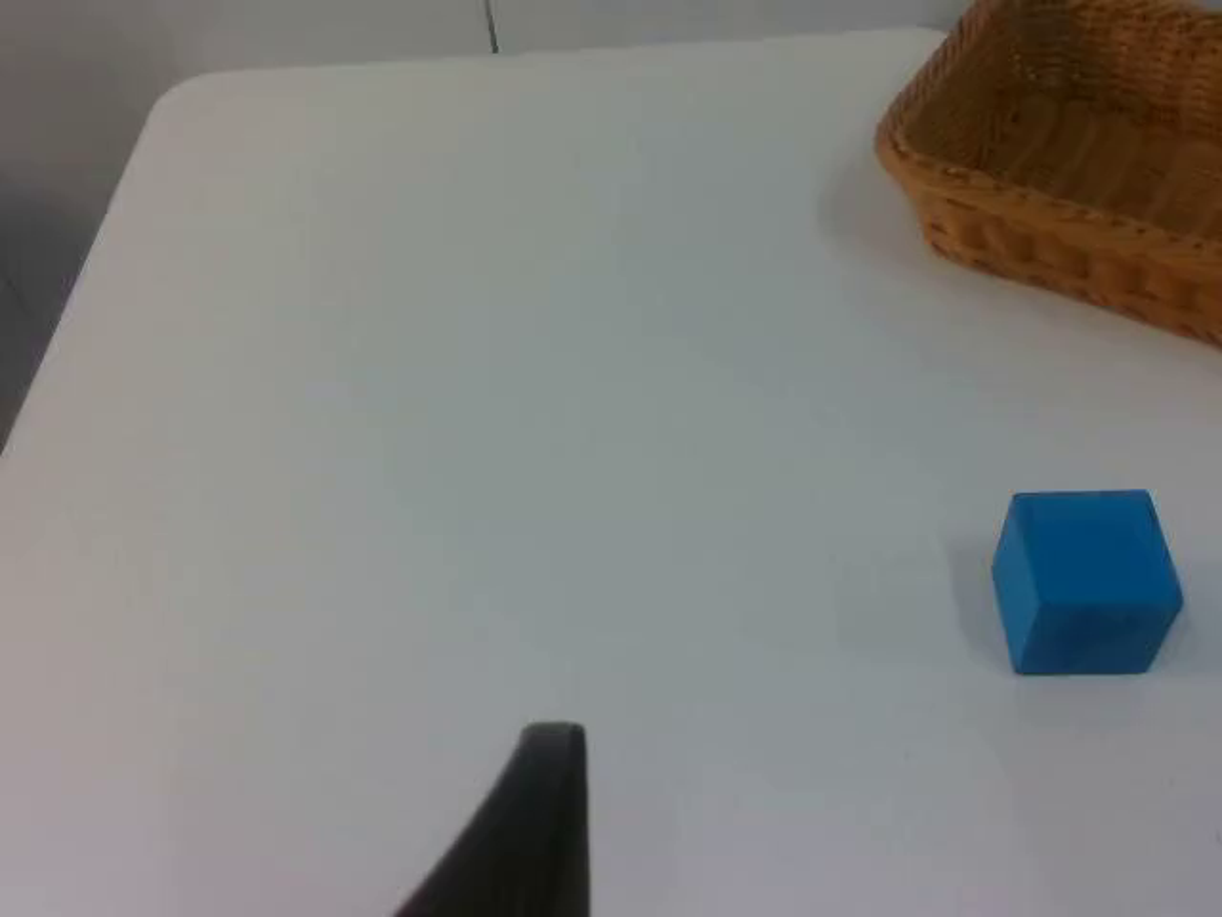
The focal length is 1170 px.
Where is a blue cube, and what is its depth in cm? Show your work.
Position in the image: (1085, 583)
Endpoints: (994, 585), (1179, 581)
Size in the image = √((1179 - 994)² + (585 - 581)²) = 185 px
Physical size ≈ 6.8 cm
Depth = focal length × physical size / size in the image = 1170 × 6.8 / 185 = 43.0 cm
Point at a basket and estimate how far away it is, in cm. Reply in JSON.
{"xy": [1070, 211], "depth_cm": 51.3}
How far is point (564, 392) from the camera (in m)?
0.552
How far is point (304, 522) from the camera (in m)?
0.510
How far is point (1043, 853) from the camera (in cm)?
39.9
